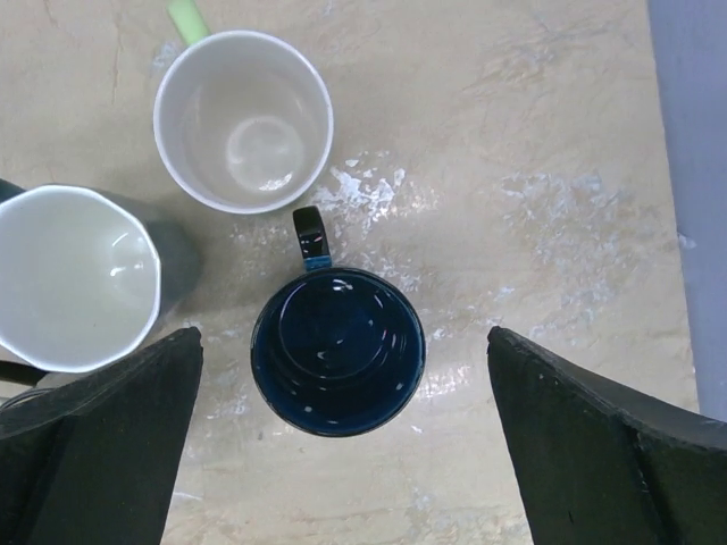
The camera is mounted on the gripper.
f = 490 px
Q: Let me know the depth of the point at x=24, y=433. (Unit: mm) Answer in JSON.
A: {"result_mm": 66}
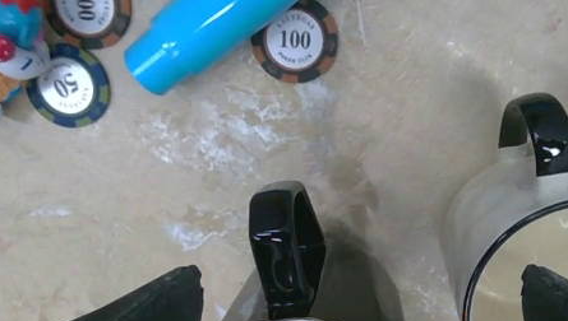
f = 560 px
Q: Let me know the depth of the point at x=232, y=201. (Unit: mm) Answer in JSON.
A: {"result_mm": 290}
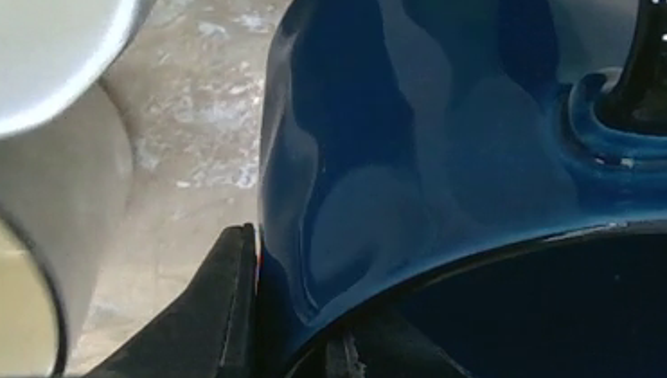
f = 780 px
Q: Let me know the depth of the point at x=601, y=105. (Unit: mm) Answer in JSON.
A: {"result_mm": 88}
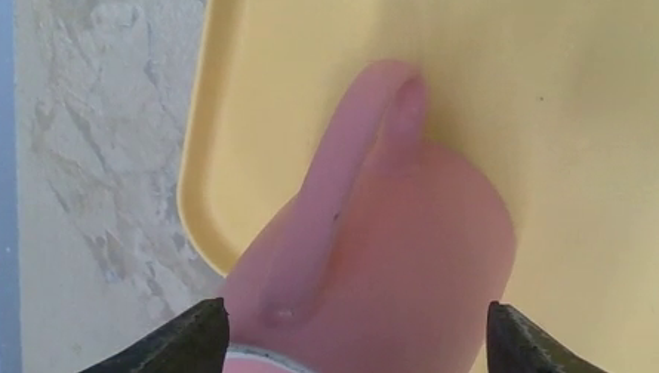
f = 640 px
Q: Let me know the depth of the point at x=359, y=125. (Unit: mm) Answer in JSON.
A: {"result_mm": 175}
